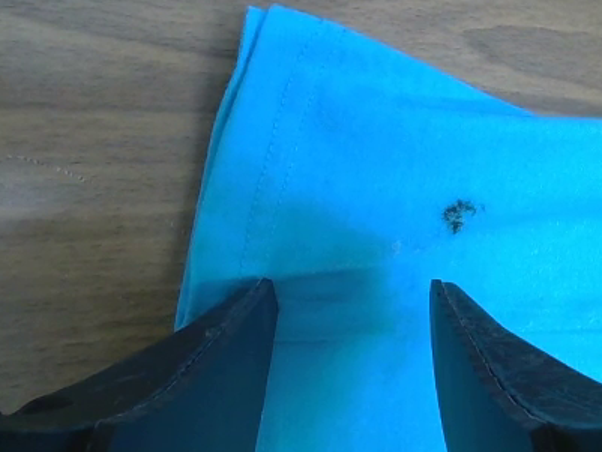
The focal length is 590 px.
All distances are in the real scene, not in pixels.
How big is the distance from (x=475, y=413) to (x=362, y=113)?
0.094 metres

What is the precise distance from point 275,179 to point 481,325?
68 millimetres

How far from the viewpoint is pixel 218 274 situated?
0.151 metres

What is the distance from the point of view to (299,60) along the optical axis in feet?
0.494

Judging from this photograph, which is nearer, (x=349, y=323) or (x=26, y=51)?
(x=26, y=51)

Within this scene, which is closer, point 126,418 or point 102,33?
point 126,418

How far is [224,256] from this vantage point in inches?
5.93

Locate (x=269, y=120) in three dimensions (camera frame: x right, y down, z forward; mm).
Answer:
(-8, -27, 151)

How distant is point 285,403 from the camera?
0.159 m

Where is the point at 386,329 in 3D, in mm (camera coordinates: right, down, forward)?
(25, 30, 166)

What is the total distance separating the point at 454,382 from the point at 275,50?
0.302ft

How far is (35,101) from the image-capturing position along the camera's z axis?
0.137 meters

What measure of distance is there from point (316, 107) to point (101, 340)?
0.077 meters

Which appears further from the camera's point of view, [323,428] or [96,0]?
[323,428]

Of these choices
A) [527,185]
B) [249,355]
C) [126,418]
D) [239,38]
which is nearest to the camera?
[126,418]

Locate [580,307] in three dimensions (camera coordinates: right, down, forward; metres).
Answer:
(0.092, 0.027, 0.184)

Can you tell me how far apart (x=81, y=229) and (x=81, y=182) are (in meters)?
0.011

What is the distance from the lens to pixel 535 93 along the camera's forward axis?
0.586ft

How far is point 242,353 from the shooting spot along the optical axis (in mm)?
116

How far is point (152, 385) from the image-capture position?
3.37 inches

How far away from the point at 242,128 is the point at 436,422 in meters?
0.103

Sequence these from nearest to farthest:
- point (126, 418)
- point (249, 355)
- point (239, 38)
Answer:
point (126, 418) → point (249, 355) → point (239, 38)

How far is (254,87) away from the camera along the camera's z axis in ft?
0.487
